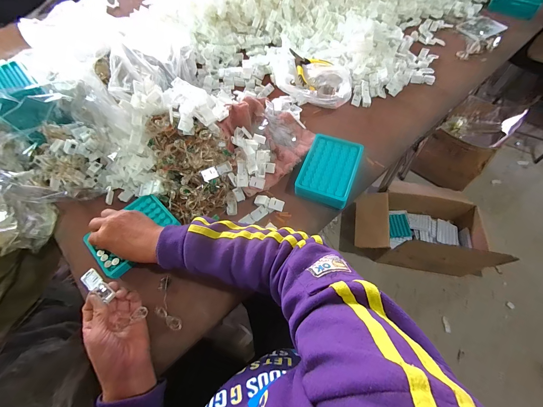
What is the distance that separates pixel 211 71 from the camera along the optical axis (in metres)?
0.68

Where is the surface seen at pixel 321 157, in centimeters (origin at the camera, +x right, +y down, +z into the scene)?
(9.6, -8.9, 48.9)

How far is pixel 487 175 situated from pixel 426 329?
0.94 meters

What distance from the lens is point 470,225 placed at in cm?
110.6

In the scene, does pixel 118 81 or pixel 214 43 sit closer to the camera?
pixel 118 81

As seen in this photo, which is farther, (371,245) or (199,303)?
(371,245)

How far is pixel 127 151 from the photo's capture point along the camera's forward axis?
498 mm

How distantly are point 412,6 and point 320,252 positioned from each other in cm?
96.2

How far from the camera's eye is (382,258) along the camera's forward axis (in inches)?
43.61

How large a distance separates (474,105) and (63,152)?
164.0 centimetres

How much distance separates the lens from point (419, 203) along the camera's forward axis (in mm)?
1172

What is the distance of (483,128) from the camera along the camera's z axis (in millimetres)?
1308

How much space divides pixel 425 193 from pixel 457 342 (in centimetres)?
61.4

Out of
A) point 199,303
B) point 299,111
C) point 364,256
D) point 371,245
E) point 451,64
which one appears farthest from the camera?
point 364,256

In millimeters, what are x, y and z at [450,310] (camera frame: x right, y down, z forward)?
(745, 446, 1056)

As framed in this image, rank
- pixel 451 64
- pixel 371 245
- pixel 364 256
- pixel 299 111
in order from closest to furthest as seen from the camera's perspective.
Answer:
pixel 299 111
pixel 451 64
pixel 371 245
pixel 364 256

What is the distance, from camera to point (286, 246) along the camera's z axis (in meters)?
0.31

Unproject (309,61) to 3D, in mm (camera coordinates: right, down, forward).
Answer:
(95, -359, 642)

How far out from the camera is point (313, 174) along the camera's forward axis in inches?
18.67

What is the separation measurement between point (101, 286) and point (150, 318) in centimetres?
8.3

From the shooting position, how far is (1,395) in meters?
0.49

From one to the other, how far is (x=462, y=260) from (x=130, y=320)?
3.638 feet

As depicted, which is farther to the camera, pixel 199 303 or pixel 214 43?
pixel 214 43
